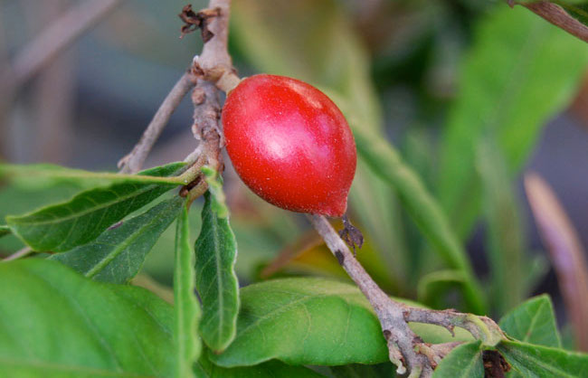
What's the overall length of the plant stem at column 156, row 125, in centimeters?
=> around 1.8 centimeters
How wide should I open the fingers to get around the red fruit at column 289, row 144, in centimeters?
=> About 1.6 centimeters across.
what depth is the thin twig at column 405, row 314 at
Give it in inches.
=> Its depth is about 4.9 inches.
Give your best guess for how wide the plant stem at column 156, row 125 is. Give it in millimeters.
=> 2 millimeters
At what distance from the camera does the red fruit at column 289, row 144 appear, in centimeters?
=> I'd estimate 12.2 centimeters.
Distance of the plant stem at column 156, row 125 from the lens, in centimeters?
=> It's about 13.9 centimeters away.
